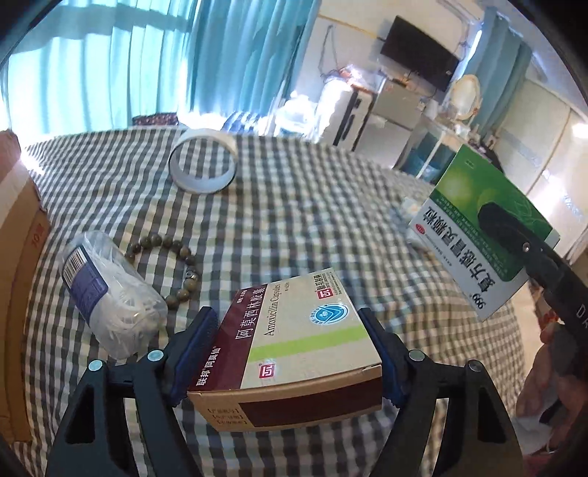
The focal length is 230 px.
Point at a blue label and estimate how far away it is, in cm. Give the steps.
Location: (329, 313)
Edges: (309, 317), (348, 311)
Size in the image = √((348 - 309)² + (317 - 311)²) = 39 px
Real size ≈ 1.9 cm
Distance from the camera = focal length · real size / size in the image = 230 · 1.9 / 39 = 11.2 cm
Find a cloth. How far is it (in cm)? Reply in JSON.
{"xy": [301, 207], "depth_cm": 27.1}
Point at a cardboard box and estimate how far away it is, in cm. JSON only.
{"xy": [293, 356], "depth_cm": 8.0}
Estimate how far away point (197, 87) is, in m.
1.411
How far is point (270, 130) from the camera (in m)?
1.654
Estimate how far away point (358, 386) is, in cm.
6.5
